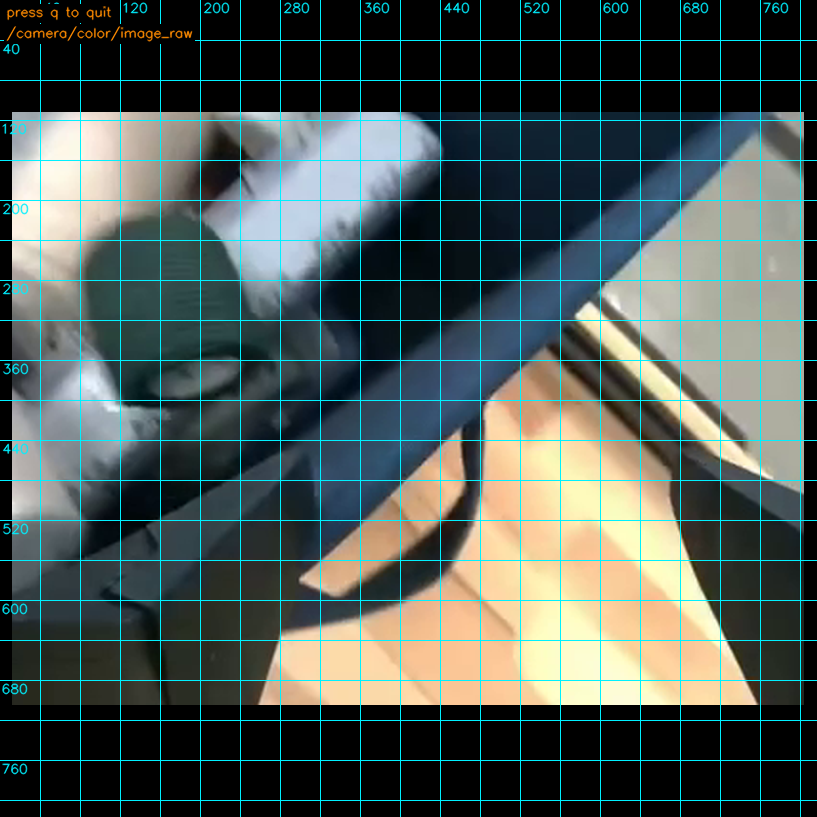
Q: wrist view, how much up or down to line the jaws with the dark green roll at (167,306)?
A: Relative to where the jaws point in the wrist view, the dark green roll at (167,306) is 1.1 centimeters up.
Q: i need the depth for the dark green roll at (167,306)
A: The distance from the camera to the dark green roll at (167,306) is 19.0 centimeters.
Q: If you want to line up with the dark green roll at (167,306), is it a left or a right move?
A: To center on the dark green roll at (167,306), the arm must translate left.
